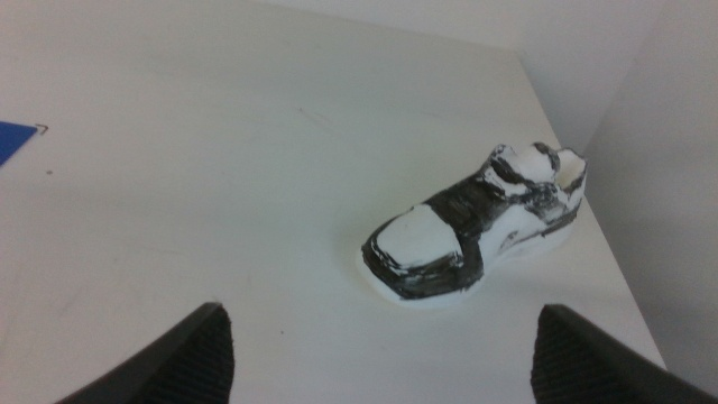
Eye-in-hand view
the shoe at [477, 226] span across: 54 millimeters
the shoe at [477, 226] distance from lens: 279 millimeters
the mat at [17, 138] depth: 344 millimeters
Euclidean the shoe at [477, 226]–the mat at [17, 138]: 308 millimeters
